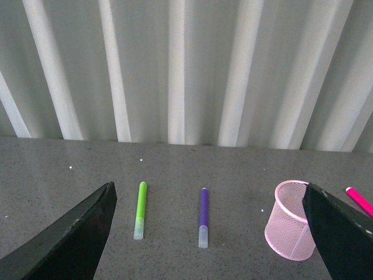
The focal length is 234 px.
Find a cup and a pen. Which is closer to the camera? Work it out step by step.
Cup: pixel (286, 221), depth ≈ 34.4 cm
Pen: pixel (204, 217), depth ≈ 43.3 cm
Depths: 34.4 < 43.3
Answer: cup
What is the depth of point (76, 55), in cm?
56.1
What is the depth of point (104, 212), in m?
0.088
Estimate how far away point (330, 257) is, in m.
0.083
